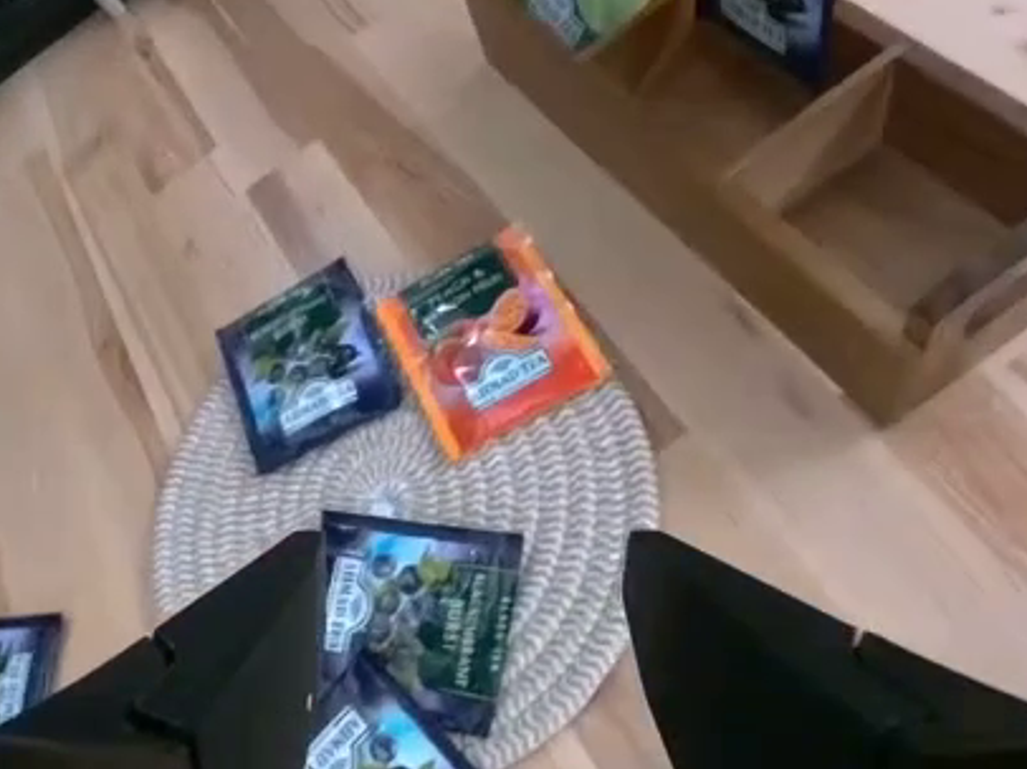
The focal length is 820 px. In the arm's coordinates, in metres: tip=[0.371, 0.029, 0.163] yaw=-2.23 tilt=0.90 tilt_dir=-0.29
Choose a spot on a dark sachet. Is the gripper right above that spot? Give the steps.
Dark sachet: pixel (314, 383)
Where the gripper would land: (672, 711)
Gap right in the picture ≈ -0.118 m
Gap up in the picture ≈ 0.126 m
Picture right, in the arm's axes = (cos(yaw), sin(yaw)) = (cos(-2.23), sin(-2.23)) = (-0.612, -0.790)
Picture up, in the arm's axes = (-sin(yaw), cos(yaw)) = (0.790, -0.612)
Move = gap right × picture right + gap up × picture up = -0.118 × (-0.612, -0.790) + 0.126 × (0.790, -0.612) = (0.172, 0.016) m
New position = tip + move = (0.371, 0.029) + (0.172, 0.016) = (0.543, 0.045) m
Distance to move = √(0.172² + 0.016²) = 0.173 m
Lined up (within 0.02 m)? 0.173 ≥ 0.02, so no
